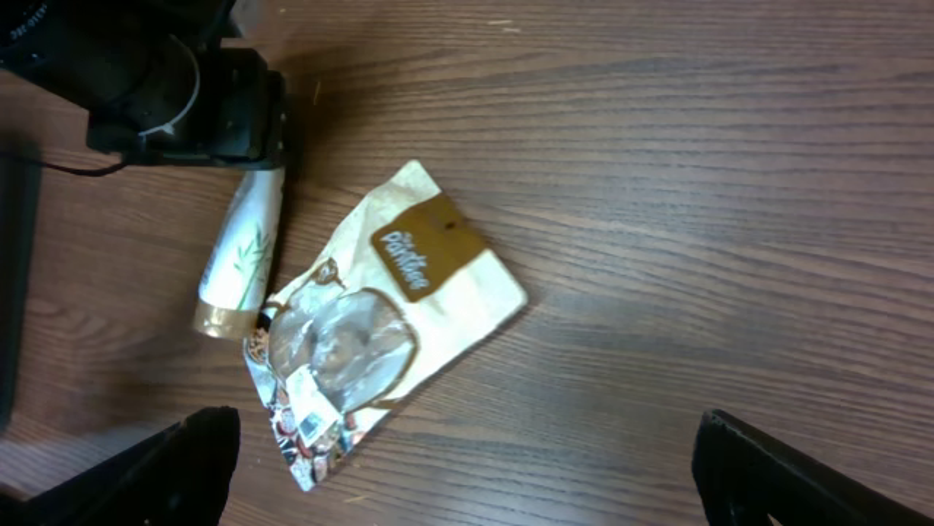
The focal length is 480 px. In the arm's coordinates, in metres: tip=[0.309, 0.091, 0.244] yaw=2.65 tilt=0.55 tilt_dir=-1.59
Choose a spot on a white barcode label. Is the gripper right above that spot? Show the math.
White barcode label: pixel (315, 414)
Where the gripper would land: (560, 330)
Error right in the image ≈ -0.187 m
Error up in the image ≈ -0.070 m
Image right, in the arm's axes = (cos(yaw), sin(yaw)) = (cos(2.65), sin(2.65)) = (-0.882, 0.472)
Image up, in the arm's axes = (-sin(yaw), cos(yaw)) = (-0.472, -0.882)
Move = error right * image right + error up * image up = -0.187 * (-0.882, 0.472) + (-0.070) * (-0.472, -0.882) = (0.198, -0.027) m
Goal = tip + move = (0.309, 0.091) + (0.198, -0.027) = (0.507, 0.064) m
Length of the move = sqrt(0.198^2 + (-0.027)^2) = 0.200 m
Lined up (within 0.02 m)? 0.200 >= 0.02, so no
